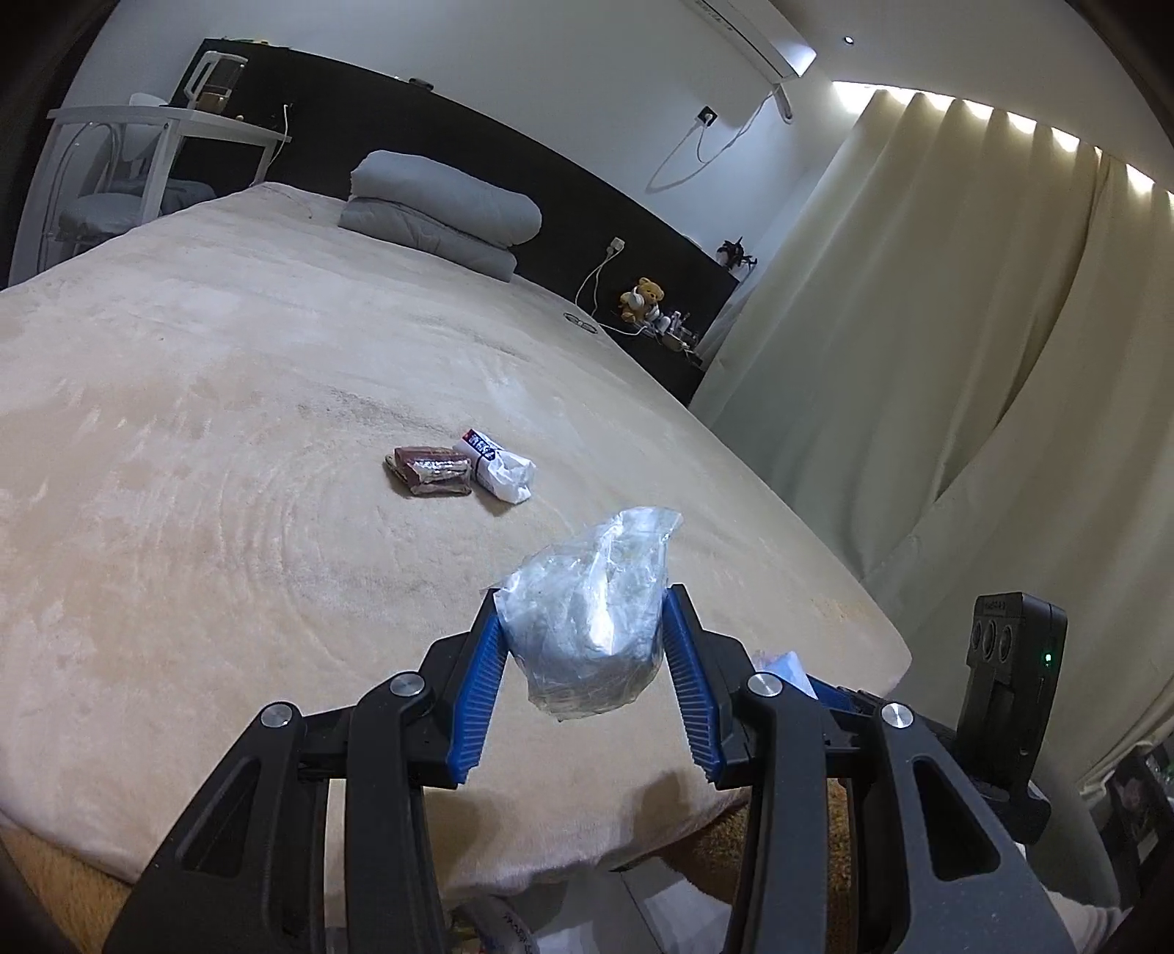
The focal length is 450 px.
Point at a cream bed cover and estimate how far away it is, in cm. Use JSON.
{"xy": [210, 541], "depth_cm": 19.0}
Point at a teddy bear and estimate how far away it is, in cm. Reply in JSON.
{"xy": [642, 303], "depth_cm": 207.2}
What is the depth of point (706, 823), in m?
0.292
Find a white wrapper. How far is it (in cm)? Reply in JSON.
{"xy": [507, 475], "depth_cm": 35.2}
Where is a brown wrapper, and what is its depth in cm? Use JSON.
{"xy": [425, 468], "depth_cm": 31.9}
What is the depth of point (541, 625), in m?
0.100
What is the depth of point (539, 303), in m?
1.454
